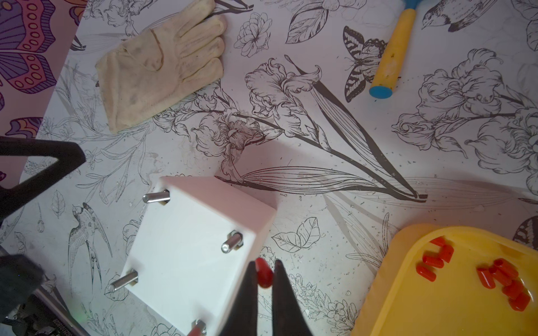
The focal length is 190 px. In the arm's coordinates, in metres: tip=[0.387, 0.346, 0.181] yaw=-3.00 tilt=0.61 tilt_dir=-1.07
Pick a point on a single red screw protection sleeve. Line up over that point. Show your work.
Single red screw protection sleeve: pixel (263, 273)
Spot straight below the gripper: (294, 218)
Error right in the picture ≈ 0.002 m
Error up in the picture ≈ 0.004 m
Picture right, in the arm's axes = (cos(yaw), sin(yaw)) = (cos(-3.00), sin(-3.00)) = (-0.990, -0.141)
Picture up, in the arm's axes = (-sin(yaw), cos(yaw)) = (0.141, -0.990)
Move = error right · picture right + error up · picture up = 0.002 · (-0.990, -0.141) + 0.004 · (0.141, -0.990) = (-0.001, -0.004) m
New position = tip + move = (0.387, 0.346) + (-0.001, -0.004) = (0.386, 0.342) m
Length of the move = √((-0.001)² + (-0.004)²) = 0.004 m
Lined up before the move (within 0.02 m)? 0.004 < 0.02, so yes
